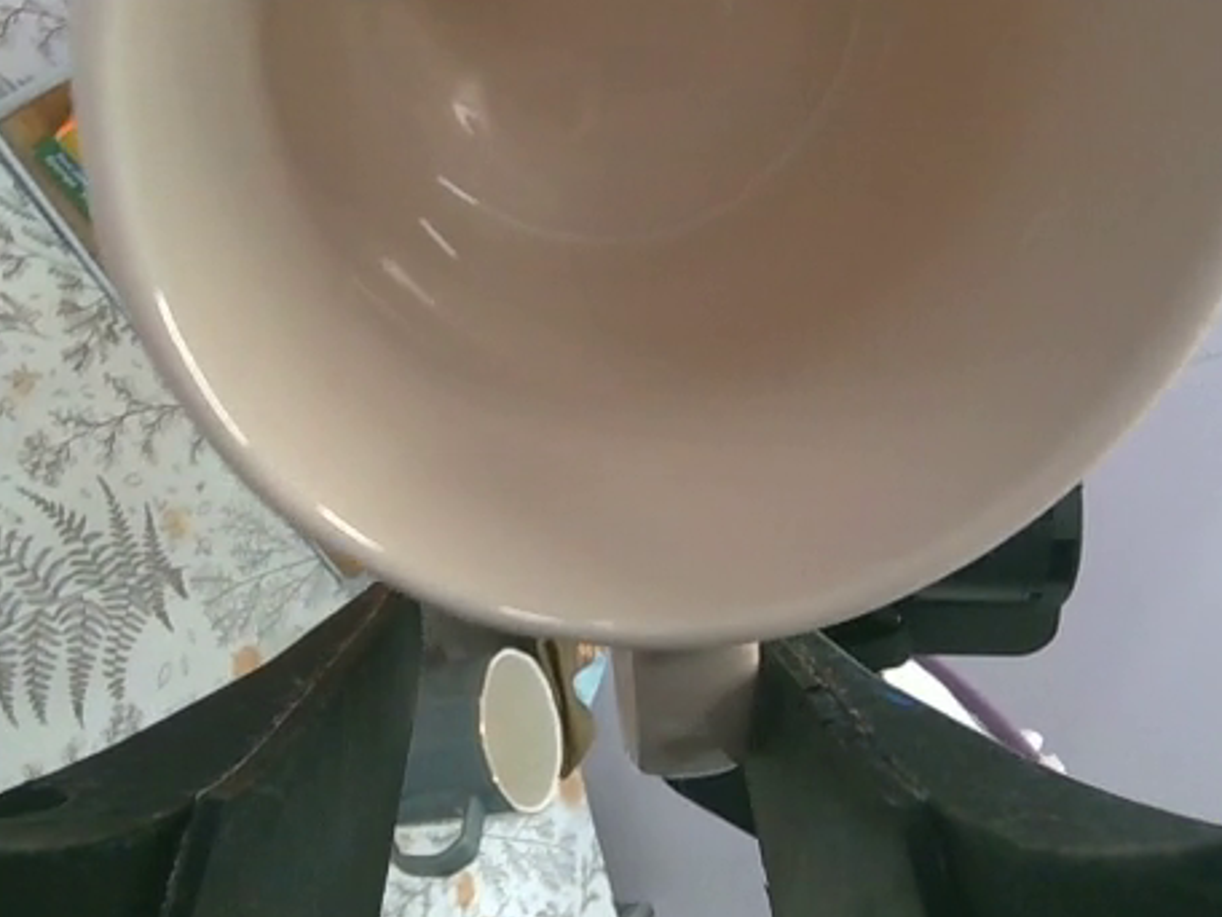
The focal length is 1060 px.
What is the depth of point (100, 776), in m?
0.080
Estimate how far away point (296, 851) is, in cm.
8.9
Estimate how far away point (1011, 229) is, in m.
0.103
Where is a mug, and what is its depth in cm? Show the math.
Position in the image: (486, 727)
Edge pixels: (467, 865), (503, 651)
Apparent size = √((503 − 467)² + (865 − 651)²) = 217 px
Actual size ≈ 10.5 cm
Depth = focal length × actual size / apparent size = 1060 × 10.5 / 217 = 51.3 cm
